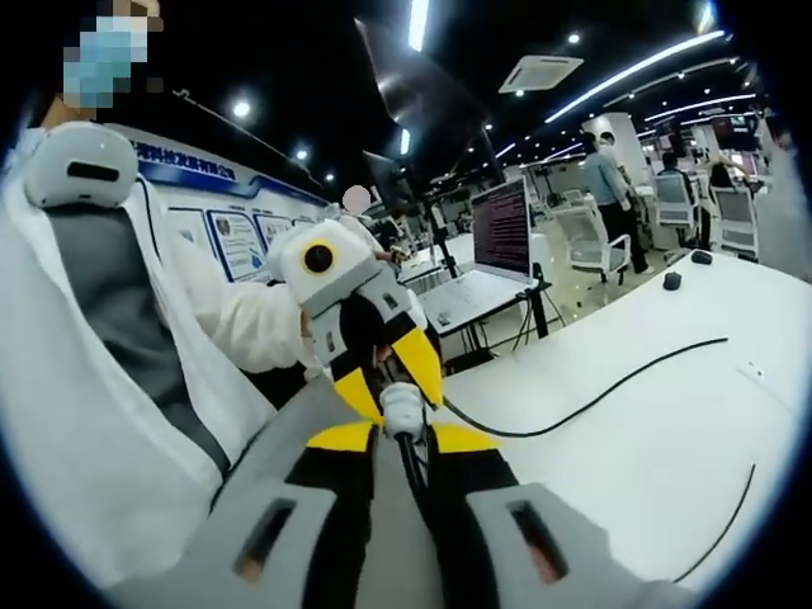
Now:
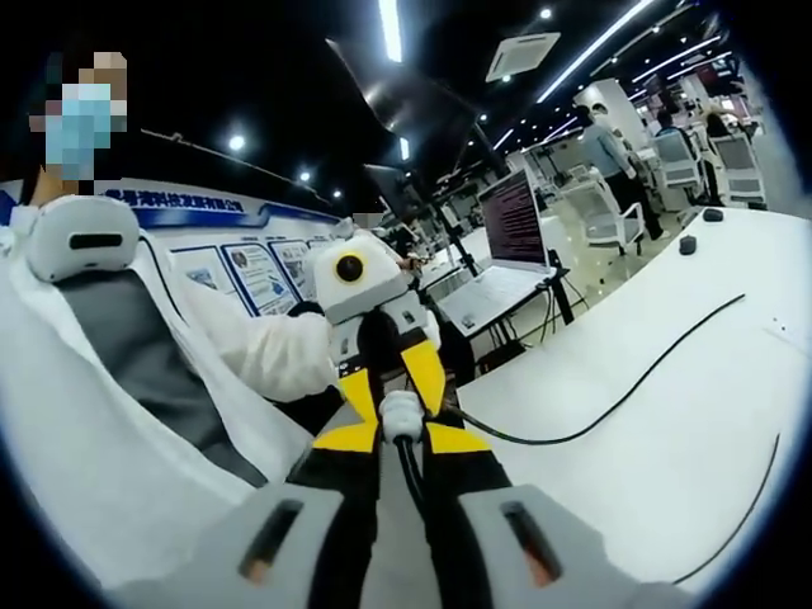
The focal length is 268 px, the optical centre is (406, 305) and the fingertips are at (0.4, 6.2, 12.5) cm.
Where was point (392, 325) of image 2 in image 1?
[375, 311]
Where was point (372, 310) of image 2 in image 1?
[349, 296]
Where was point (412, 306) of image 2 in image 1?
[394, 288]
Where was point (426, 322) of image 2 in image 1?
[411, 306]
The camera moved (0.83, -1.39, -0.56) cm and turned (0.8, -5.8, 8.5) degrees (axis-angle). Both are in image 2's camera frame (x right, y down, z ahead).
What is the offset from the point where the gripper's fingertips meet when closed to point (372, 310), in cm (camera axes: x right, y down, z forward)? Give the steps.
Match in image 1: (349, 296)
Lens distortion: small
Without the rotation = (349, 296) rotated by (-0.8, 5.8, -8.5) degrees = (376, 306)
Parallax in x = 376 - 372 = 4 px, too small to triangulate
Depth ~ 24.1 cm
Right of the camera = (x - centre x) * depth / focal length = (372 - 406) * 24.1 / 268 = -3.1 cm
Down from the camera = (y - centre y) * depth / focal length = (310 - 305) * 24.1 / 268 = 0.4 cm
From the fingertips = (right, down, depth) - fingertips = (-3.1, 0.4, 24.1) - (0.4, 6.2, 12.5) = (-3.5, -5.8, 11.6) cm
Would the fingertips close on that exact spot? no
